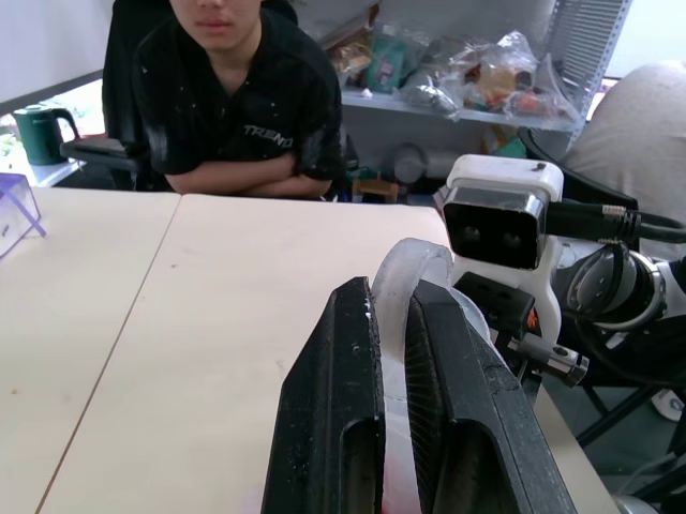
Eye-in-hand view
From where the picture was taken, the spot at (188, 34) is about 80.4 cm away.
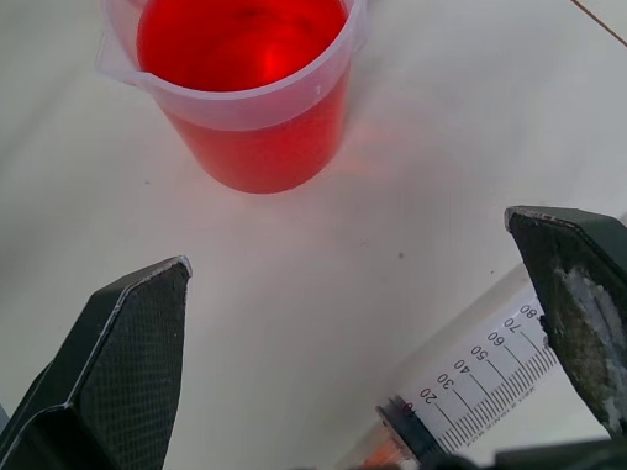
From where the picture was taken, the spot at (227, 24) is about 20.4 cm away.
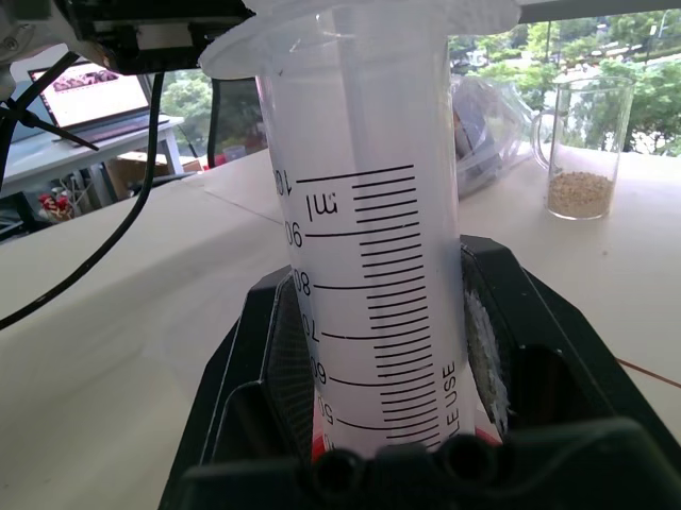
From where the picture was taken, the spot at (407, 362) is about 7.9 cm away.
